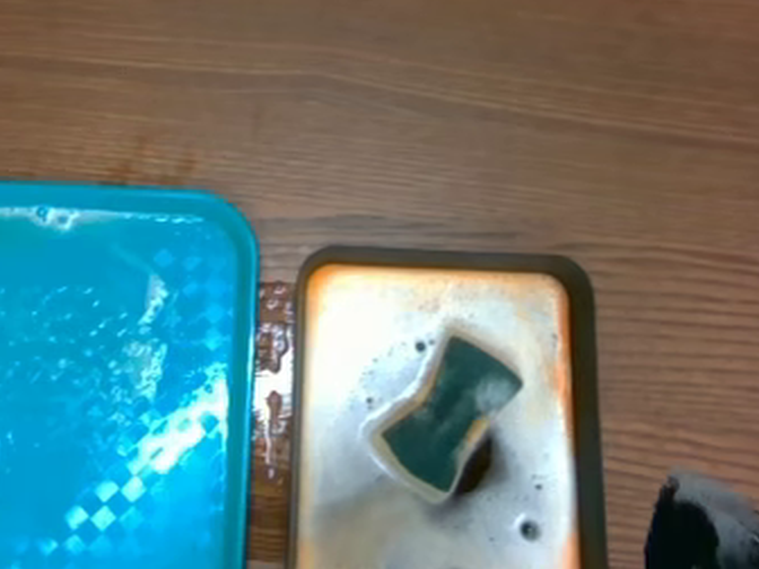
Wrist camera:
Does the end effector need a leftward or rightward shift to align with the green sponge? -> right
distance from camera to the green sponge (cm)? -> approximately 44.2 cm
